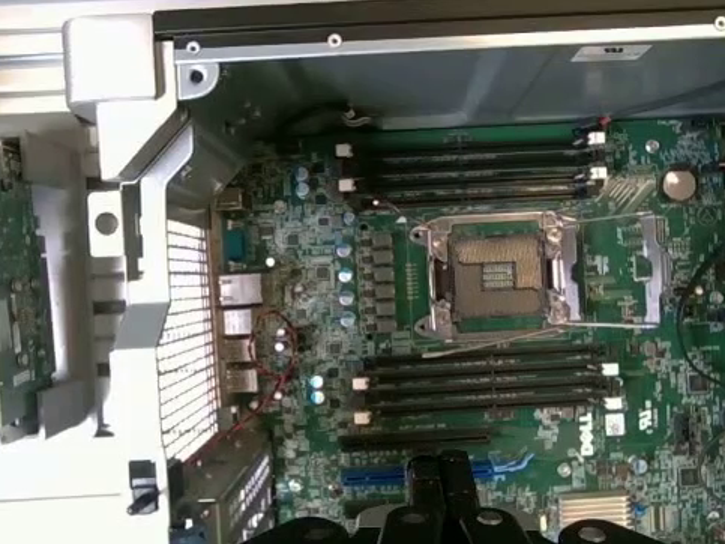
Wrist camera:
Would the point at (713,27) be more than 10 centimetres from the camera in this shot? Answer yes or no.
Yes
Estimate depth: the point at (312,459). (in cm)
Maybe 36.1 centimetres.
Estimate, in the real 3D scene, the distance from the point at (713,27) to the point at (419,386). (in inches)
Approximately 9.2 inches.
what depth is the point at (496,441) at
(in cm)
The depth is 35.4 centimetres.
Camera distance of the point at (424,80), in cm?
Roughly 26.4 centimetres from the viewpoint.
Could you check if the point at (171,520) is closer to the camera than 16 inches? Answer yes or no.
Yes
